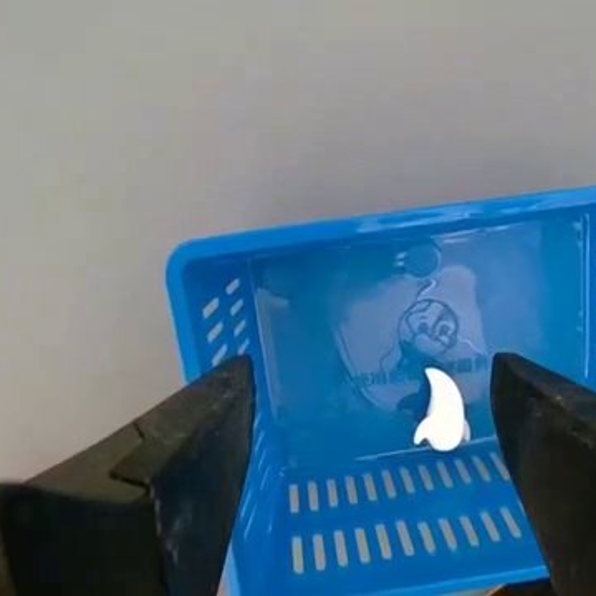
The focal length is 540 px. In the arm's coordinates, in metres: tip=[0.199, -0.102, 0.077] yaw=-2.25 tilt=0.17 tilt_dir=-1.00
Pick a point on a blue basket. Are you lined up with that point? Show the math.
Blue basket: at (591, 278)
Going straight down, the gripper lands at: (335, 304)
Offset right in the picture ≈ 0.094 m
Offset up in the picture ≈ 0.008 m
Picture right, in the arm's axes = (cos(yaw), sin(yaw)) = (cos(-2.25), sin(-2.25)) = (-0.628, -0.778)
Picture up, in the arm's axes = (-sin(yaw), cos(yaw)) = (0.778, -0.628)
Move = offset right · picture right + offset up · picture up = 0.094 · (-0.628, -0.778) + 0.008 · (0.778, -0.628) = (-0.053, -0.078) m
Goal = tip + move = (0.199, -0.102) + (-0.053, -0.078) = (0.146, -0.180) m
Distance to move = √((-0.053)² + (-0.078)²) = 0.094 m
Lined up (within 0.02 m)? 0.094 ≥ 0.02, so no
